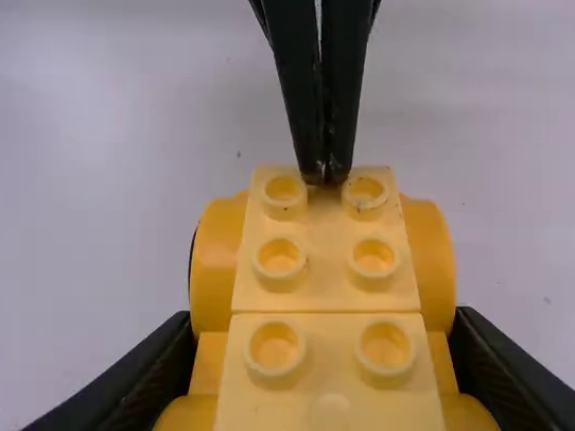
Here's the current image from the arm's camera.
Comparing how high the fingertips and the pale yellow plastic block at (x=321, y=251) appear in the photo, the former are lower.
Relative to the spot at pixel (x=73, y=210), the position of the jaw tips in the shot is lower.
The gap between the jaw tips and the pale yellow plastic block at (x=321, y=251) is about 2.4cm.
